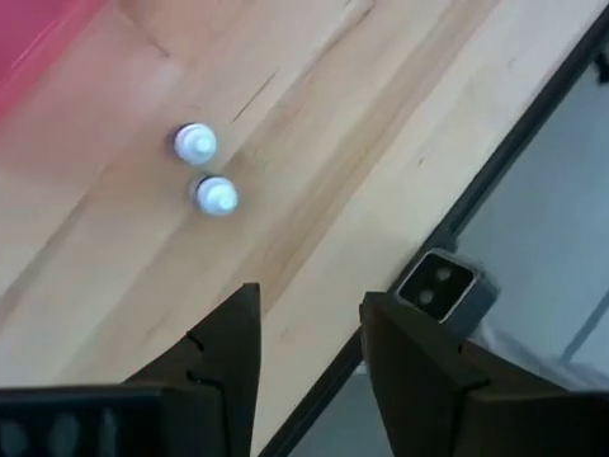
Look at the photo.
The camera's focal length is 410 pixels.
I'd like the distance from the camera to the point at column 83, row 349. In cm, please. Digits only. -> 21.1
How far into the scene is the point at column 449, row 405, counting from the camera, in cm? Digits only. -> 6.3
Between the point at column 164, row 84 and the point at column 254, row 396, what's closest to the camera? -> point at column 254, row 396
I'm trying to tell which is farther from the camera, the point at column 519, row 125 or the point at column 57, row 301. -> point at column 519, row 125
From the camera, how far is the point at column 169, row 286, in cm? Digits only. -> 22.7
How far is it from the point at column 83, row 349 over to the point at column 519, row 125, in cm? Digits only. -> 32.5
